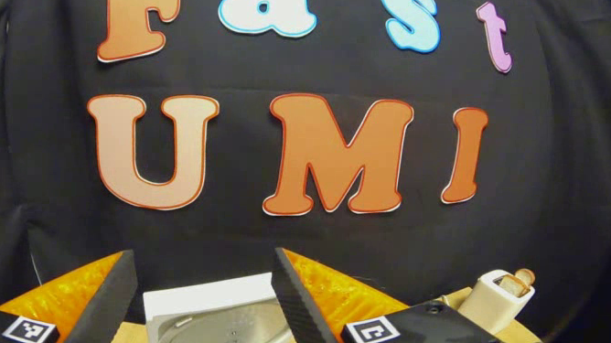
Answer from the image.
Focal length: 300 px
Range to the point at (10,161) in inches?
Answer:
About 17.4 in.
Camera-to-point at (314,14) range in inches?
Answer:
I'd estimate 21.7 in.
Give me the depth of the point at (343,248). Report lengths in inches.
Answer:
It's roughly 26.8 in from the lens.
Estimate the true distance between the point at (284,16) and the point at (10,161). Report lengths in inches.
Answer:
30.6 in
